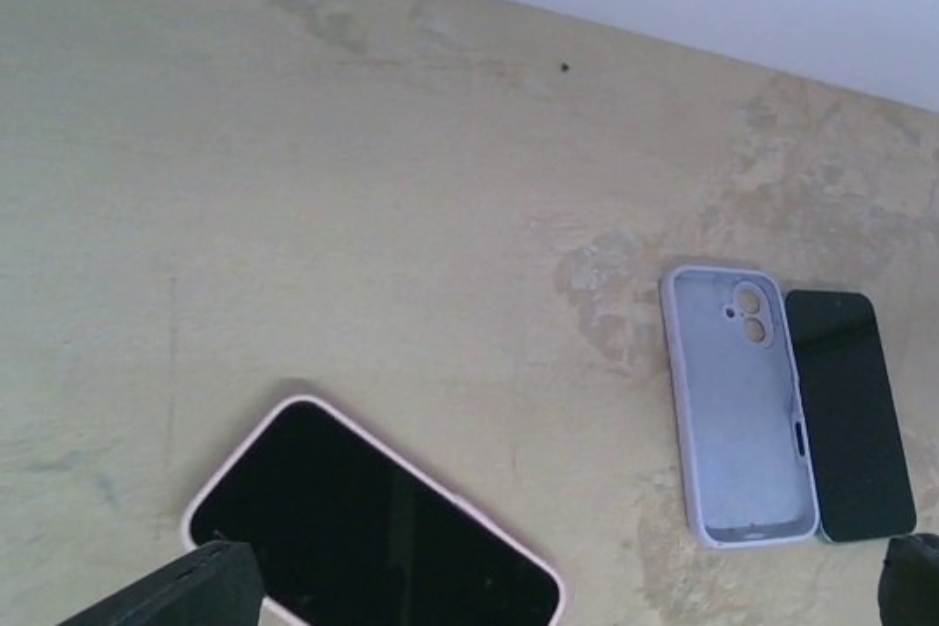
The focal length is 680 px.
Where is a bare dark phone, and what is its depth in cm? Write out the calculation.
Pixel: (849, 412)
Endpoints: (831, 291), (871, 537)
Span in the image = √((871 − 831)² + (537 − 291)²) = 249 px
True span ≈ 14.4 cm
Distance from the camera = focal length × true span / span in the image = 680 × 14.4 / 249 = 39.3 cm
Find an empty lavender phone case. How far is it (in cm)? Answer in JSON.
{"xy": [736, 405], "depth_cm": 37.2}
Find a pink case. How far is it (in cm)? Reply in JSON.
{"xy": [561, 593], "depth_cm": 30.0}
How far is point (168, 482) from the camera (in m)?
0.267
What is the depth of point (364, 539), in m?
0.278
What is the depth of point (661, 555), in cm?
33.4
